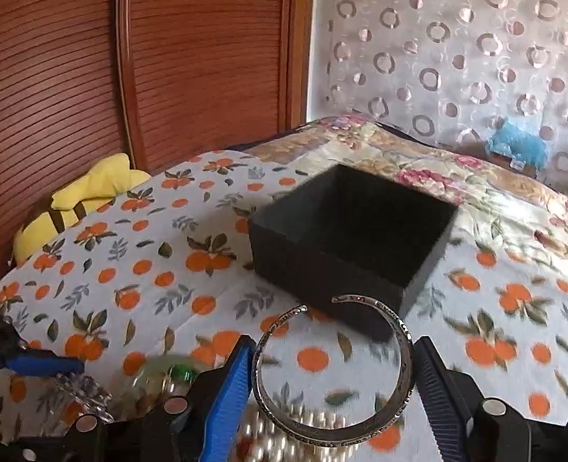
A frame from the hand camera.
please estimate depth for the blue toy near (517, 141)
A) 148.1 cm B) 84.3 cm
A
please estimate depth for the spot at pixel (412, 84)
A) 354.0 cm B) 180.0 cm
B
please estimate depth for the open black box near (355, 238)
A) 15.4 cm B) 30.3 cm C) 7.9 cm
B
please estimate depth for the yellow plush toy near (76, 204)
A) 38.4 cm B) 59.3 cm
B
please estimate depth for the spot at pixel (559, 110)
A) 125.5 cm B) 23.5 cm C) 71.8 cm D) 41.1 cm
A
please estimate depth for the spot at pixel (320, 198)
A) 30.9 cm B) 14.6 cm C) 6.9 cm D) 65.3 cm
A
